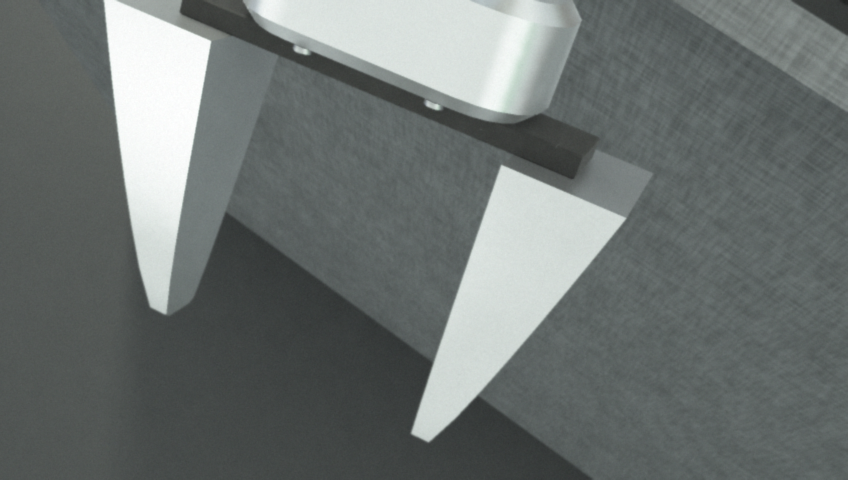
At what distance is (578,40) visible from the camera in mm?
374

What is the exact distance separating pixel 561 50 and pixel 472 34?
2.3 centimetres

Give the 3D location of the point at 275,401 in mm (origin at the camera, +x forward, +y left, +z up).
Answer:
(1103, 146, -159)

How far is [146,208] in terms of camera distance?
0.950ft

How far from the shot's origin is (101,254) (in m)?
1.144

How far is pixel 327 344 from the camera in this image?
1119 mm

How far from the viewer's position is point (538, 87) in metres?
0.251

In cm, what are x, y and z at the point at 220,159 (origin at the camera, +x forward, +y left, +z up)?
(29.5, 5.4, 2.1)

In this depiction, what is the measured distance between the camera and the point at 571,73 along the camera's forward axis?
39.7cm

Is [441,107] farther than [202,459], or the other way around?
[202,459]

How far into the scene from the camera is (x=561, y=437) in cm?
100.6

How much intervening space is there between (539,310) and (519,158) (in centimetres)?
3.5

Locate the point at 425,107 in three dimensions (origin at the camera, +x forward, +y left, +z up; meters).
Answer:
(0.260, 0.000, 0.031)

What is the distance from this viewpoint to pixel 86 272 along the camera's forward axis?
1139 mm

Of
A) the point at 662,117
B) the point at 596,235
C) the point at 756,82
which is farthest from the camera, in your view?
the point at 662,117

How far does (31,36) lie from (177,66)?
102.9 cm

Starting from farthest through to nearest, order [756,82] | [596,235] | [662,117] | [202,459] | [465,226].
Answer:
[202,459] > [465,226] > [662,117] > [756,82] > [596,235]

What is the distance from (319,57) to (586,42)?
13.4 cm

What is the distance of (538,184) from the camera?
9.67 inches

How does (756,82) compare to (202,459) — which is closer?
(756,82)

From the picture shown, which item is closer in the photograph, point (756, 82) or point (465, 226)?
point (756, 82)

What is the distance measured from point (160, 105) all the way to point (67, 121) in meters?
0.968
